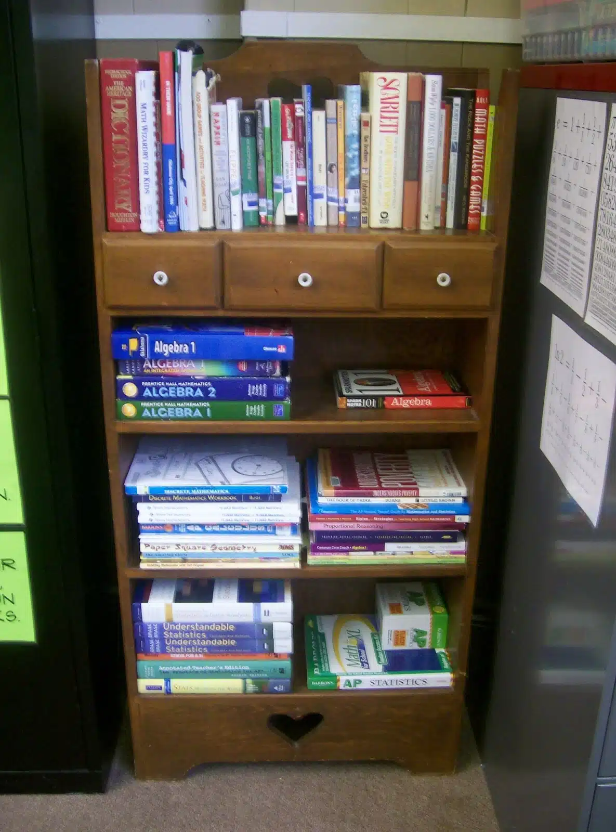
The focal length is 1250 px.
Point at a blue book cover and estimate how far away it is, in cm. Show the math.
Location: (201, 341)
Edge pixels: (112, 341), (292, 341)
Size in pixels = 292 − 112 = 180 px
True size ≈ 27.7 cm
Depth = focal length × true size / size in pixels = 1250 × 27.7 / 180 = 192.4 cm
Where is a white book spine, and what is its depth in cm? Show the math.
Location: (188, 140)
Edge pixels: (184, 52), (191, 230)
Size in pixels = √((191 − 184)² + (230 − 52)²) = 178 px
True size ≈ 25.9 cm
Depth = focal length × true size / size in pixels = 1250 × 25.9 / 178 = 181.9 cm
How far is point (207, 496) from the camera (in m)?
2.02
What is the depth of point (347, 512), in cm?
202.9
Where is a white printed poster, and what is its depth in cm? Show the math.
Location: (573, 198)
Edge pixels: (564, 301), (579, 100)
Size in pixels = √((579 − 564)² + (301 − 100)²) = 202 px
True size ≈ 28.3 cm
Depth = focal length × true size / size in pixels = 1250 × 28.3 / 202 = 175.1 cm
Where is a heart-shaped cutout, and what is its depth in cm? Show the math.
Location: (294, 726)
Edge pixels: (267, 727), (320, 724)
Size in pixels = √((320 − 267)² + (727 − 724)²) = 53 px
True size ≈ 9.4 cm
Depth = focal length × true size / size in pixels = 1250 × 9.4 / 53 = 221.7 cm
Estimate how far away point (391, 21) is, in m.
2.06
